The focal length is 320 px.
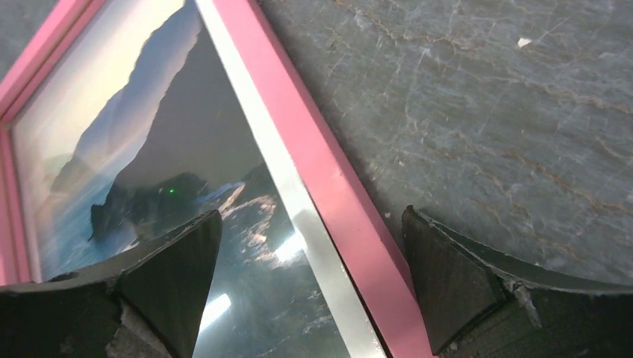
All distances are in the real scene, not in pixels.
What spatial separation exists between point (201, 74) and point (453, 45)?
0.16 m

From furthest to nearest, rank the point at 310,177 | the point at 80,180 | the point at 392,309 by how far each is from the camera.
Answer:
the point at 80,180 → the point at 310,177 → the point at 392,309

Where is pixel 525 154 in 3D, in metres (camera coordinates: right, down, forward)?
(0.087, -0.011, 0.133)

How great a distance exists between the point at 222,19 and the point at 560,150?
197mm

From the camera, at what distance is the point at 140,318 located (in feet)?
0.26

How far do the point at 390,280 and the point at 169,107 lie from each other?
7.57 inches

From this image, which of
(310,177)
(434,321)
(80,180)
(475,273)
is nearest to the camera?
(475,273)

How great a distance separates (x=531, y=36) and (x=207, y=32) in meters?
0.19

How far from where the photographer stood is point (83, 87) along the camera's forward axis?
298 millimetres

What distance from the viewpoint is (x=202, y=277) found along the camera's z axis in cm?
12.2

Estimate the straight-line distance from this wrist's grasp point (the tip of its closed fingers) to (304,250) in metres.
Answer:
0.03

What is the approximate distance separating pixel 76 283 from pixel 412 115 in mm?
143

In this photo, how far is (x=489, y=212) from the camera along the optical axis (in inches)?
5.40

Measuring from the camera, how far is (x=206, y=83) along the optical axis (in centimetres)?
21.8

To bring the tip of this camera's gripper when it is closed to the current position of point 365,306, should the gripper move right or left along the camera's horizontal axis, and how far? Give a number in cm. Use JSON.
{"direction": "right", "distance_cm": 2.6}

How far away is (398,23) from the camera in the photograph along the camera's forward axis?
6.50 inches

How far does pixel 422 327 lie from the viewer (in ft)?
0.43

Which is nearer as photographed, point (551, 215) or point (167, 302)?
point (167, 302)

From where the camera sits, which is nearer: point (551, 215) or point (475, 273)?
point (475, 273)

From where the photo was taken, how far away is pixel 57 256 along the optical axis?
280mm

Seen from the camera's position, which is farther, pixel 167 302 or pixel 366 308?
pixel 366 308

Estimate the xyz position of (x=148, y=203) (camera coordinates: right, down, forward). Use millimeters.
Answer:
(-119, 17, 231)

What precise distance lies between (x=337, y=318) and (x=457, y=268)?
86 mm

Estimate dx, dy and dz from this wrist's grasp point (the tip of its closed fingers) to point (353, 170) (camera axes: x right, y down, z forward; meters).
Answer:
(0.021, -0.022, 0.017)

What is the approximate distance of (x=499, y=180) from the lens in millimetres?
137

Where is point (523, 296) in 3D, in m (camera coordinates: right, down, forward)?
(0.041, 0.023, 0.063)

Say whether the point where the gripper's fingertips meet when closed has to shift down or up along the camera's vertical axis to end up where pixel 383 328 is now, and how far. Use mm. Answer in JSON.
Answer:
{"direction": "down", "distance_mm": 47}
